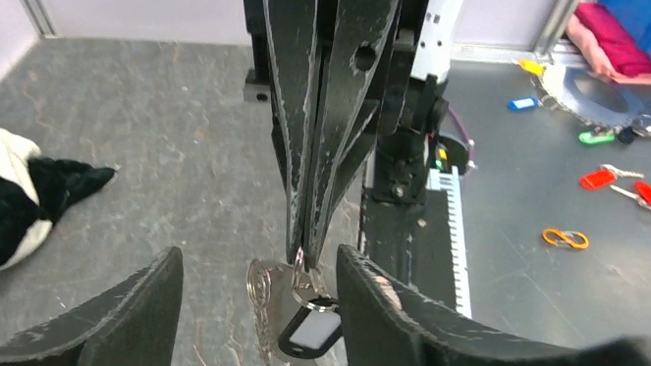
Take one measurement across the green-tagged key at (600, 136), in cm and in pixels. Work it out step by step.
Actual size ≈ 5.0 cm
Edge pixels: (579, 138), (615, 136)
Size in pixels = sqrt((615 - 579)^2 + (138 - 136)^2) = 36 px
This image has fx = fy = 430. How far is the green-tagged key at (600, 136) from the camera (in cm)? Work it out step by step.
Depth = focal length * actual size / size in pixels = 430 * 5.0 / 36 = 59.7 cm
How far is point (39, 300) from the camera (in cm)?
52.2
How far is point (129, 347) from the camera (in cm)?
8.7
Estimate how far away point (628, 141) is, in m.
0.612
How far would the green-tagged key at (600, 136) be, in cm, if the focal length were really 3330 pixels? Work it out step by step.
Depth = focal length * actual size / size in pixels = 3330 * 5.0 / 36 = 462.5 cm
